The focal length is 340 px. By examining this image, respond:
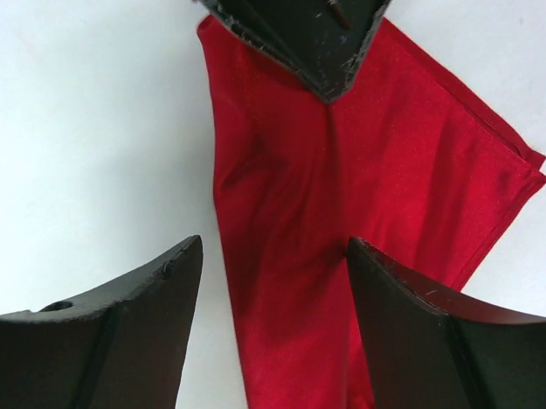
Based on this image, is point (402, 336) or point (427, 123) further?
point (427, 123)

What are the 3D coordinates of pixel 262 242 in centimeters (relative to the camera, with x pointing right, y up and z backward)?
(-0.6, -1.9, -17.1)

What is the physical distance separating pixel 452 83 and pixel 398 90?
29 mm

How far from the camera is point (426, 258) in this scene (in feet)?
0.630

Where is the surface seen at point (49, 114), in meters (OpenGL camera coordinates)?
(-0.097, 0.039, -0.148)

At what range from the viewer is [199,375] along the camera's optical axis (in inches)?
7.46

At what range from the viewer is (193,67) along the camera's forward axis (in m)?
0.157

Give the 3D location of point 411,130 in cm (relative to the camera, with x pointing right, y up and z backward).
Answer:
(7.2, 3.9, -17.9)

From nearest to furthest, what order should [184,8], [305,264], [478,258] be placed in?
[184,8] → [305,264] → [478,258]

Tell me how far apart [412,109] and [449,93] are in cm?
2.1

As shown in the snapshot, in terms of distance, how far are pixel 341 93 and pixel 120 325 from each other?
0.123 meters

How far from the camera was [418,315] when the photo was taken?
0.247 feet

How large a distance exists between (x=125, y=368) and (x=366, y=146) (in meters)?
0.144

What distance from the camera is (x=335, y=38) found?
120mm

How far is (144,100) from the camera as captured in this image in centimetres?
15.5

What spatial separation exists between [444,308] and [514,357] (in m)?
0.024

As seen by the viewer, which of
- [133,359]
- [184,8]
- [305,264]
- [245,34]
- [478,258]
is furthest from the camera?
[478,258]

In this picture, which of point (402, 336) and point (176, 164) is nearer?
point (402, 336)

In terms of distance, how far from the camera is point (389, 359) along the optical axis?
9.6 centimetres

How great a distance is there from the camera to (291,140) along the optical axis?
16.1cm

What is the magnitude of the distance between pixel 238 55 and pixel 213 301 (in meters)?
0.122

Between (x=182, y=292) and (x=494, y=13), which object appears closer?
(x=182, y=292)

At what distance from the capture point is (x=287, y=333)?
0.181 meters
